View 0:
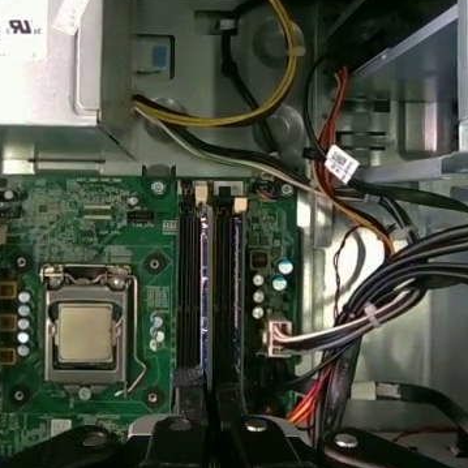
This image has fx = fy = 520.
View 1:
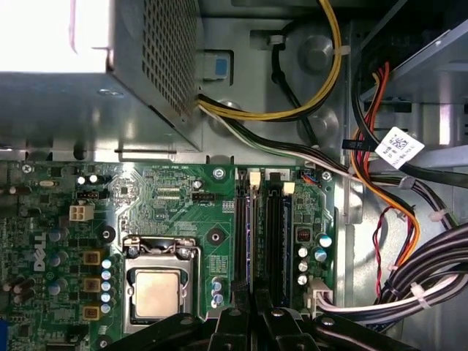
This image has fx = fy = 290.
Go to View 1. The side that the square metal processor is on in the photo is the left.
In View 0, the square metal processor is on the left.
